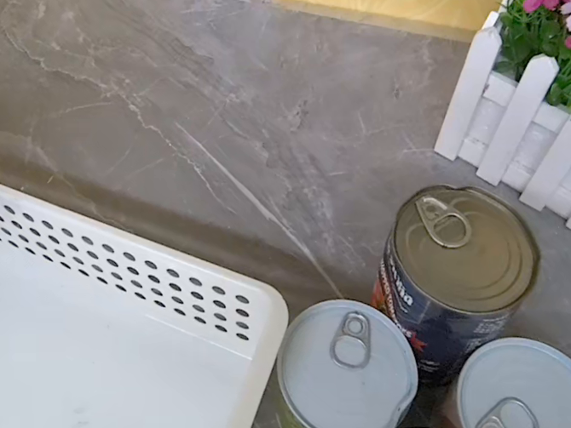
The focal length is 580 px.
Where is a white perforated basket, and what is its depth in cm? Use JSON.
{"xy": [89, 246], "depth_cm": 36.0}
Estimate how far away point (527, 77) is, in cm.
37.3
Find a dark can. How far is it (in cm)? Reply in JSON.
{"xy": [463, 253], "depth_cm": 29.5}
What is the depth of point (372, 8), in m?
0.593
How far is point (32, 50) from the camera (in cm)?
55.4
